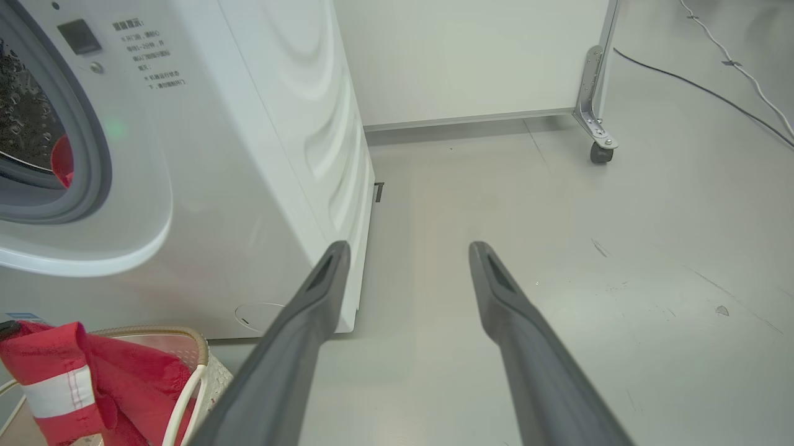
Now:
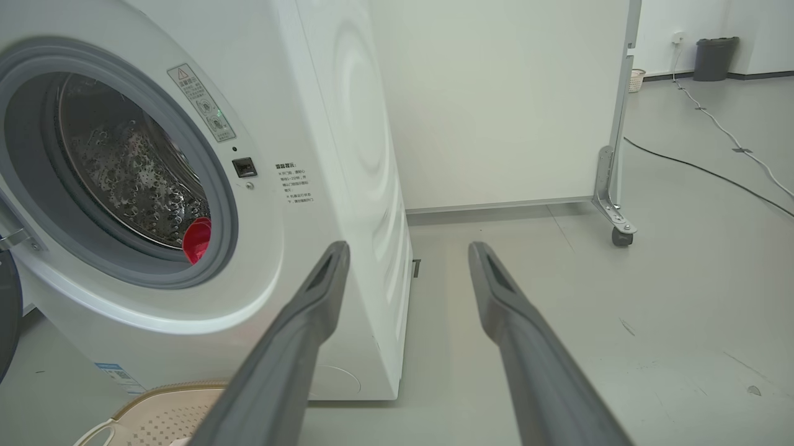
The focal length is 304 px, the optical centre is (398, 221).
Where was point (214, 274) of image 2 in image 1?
[96, 205]
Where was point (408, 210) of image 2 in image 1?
[368, 127]
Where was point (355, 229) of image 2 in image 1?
[270, 134]
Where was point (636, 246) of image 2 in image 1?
[615, 163]
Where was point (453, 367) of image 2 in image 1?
[415, 294]
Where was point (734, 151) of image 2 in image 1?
[723, 64]
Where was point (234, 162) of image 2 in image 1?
[62, 29]
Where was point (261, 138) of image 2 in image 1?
out of view
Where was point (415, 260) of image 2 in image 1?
[378, 183]
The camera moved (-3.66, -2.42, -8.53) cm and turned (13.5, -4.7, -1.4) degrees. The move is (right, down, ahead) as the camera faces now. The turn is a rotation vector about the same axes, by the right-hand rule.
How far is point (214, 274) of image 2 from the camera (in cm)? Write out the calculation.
In image 1: (96, 205)
Lens distortion: too large to triangulate
Estimated depth ≈ 40.5 cm
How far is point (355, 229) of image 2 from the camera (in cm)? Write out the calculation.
In image 1: (270, 134)
Lens distortion: small
Corrected for the turn = (270, 134) rotated by (-13.5, 4.7, 1.4) degrees = (304, 207)
Parallax in x = 304 − 355 = -51 px
Pixels from centre = 304 − 398 = -94 px
Depth = (focal length × move right − pixels from centre × move ahead) ÷ parallax = (304 × (-3.66) − (-94) × (-8.53)) ÷ (-51) = (-1112.64 − 801.82) ÷ (-51) = -1914.46 ÷ (-51) = 37.5 cm
